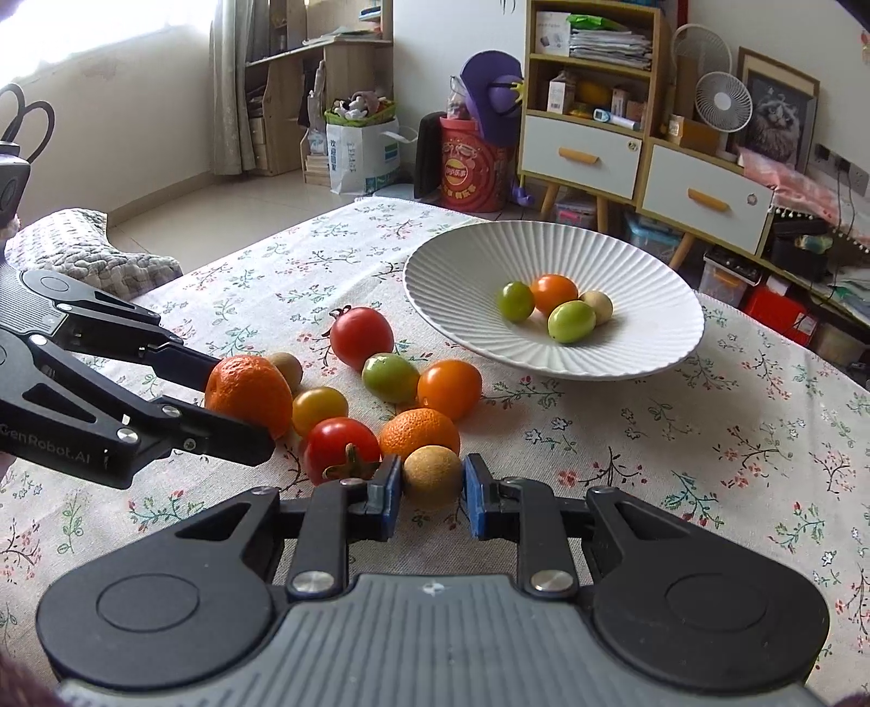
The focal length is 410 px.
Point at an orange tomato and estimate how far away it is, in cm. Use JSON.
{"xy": [553, 292], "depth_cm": 27.0}
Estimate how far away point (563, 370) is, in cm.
18.8
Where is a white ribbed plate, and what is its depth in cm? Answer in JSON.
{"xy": [642, 348], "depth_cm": 22.2}
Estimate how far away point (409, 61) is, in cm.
136.6
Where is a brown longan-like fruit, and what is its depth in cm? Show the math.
Position in the image: (433, 471)
Opposite edges: (432, 445), (432, 509)
Size in the image = 509 - 445 = 64 px
Physical size ~ 2.2 cm
Distance = focal length * physical size / size in the image = 410 * 2.2 / 64 = 14.1 cm
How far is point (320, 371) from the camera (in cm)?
25.2
